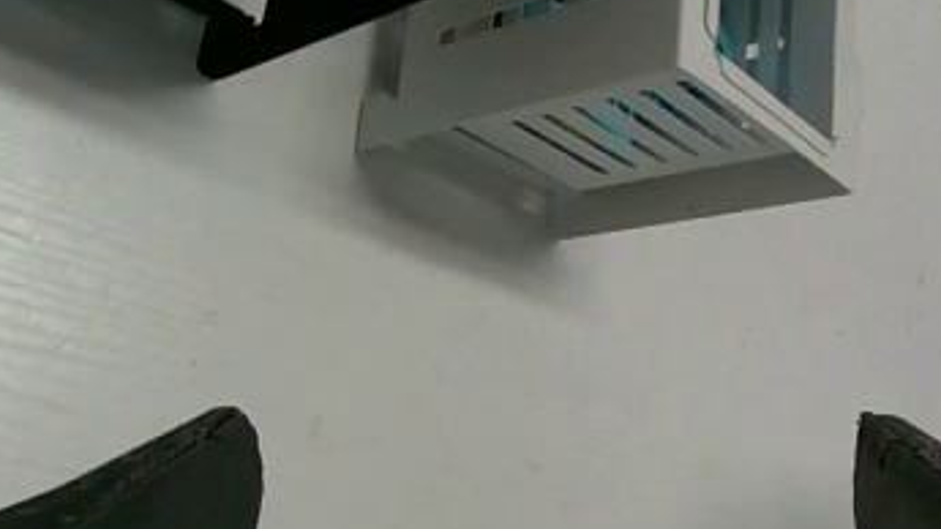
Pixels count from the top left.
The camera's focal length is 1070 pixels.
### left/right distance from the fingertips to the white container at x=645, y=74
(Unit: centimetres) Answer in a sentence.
Centering the tool tip on the white container at x=645, y=74 calls for a sideways translation of 1.9cm right.

